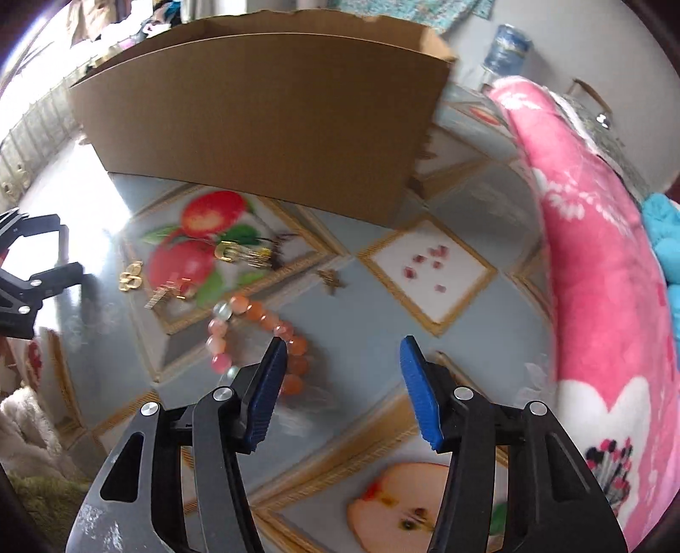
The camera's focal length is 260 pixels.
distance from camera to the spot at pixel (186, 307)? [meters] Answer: 0.130 m.
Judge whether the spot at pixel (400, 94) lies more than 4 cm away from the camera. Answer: Yes.
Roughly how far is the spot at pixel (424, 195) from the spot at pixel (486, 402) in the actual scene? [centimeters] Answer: 16.1 cm.
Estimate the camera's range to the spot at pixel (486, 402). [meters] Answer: 0.068 m.
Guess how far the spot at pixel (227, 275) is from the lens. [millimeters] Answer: 142 mm.
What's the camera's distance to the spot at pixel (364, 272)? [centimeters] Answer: 15.4 cm.
